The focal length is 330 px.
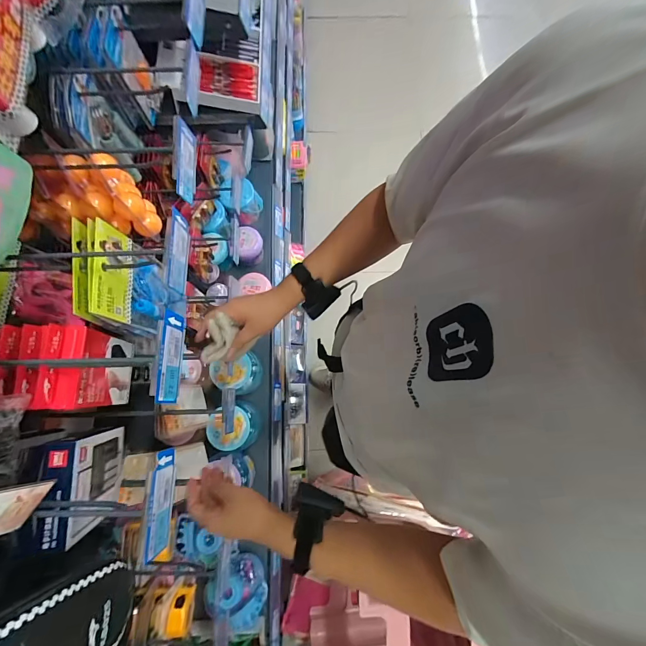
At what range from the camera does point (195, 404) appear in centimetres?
69.7

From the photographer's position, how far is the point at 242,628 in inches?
26.86

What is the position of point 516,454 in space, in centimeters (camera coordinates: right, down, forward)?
(11.5, 7.8, 19.7)

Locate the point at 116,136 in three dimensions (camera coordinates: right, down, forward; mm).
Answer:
(-341, -308, 547)

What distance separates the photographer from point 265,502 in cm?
43.2

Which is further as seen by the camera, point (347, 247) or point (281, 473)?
point (281, 473)

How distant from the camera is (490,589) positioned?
27.5 centimetres

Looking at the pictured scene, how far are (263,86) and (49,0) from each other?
461 mm

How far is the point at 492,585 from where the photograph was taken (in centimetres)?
27.5

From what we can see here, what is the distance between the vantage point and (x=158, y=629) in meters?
0.58

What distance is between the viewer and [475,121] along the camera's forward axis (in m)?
0.26

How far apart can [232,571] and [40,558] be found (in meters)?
0.48

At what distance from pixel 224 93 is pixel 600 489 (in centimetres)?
87.2

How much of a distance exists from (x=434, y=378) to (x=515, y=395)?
0.279 ft

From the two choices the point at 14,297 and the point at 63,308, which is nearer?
the point at 14,297

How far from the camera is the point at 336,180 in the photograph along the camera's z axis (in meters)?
1.77

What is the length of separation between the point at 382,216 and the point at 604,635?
18.05 inches

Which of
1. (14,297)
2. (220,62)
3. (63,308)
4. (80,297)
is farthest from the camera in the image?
(220,62)

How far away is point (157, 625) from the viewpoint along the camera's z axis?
0.59m

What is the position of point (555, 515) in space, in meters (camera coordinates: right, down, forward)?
(0.125, 0.104, 0.179)

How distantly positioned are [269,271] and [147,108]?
0.45 meters

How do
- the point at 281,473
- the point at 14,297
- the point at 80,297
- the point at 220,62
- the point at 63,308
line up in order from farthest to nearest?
the point at 281,473, the point at 220,62, the point at 63,308, the point at 14,297, the point at 80,297

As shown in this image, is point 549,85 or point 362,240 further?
point 362,240
